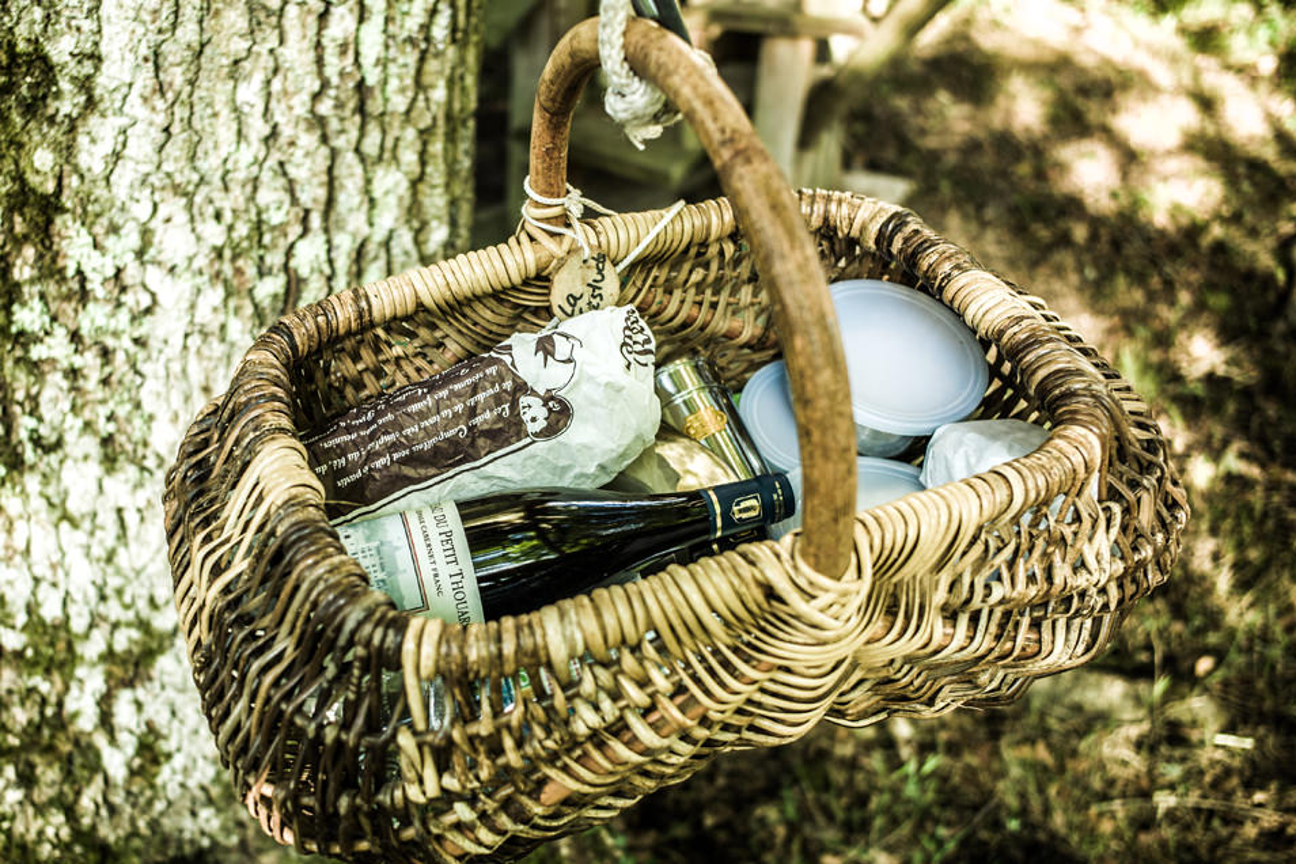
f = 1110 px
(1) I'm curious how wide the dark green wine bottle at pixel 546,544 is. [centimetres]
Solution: 7 cm.
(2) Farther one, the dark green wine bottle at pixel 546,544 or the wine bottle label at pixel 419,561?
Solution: The dark green wine bottle.
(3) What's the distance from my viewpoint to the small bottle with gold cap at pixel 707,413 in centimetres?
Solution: 70 cm.
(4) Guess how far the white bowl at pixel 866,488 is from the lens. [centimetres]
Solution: 66 cm.
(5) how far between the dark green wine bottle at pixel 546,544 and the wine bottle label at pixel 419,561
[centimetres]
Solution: 12 cm.
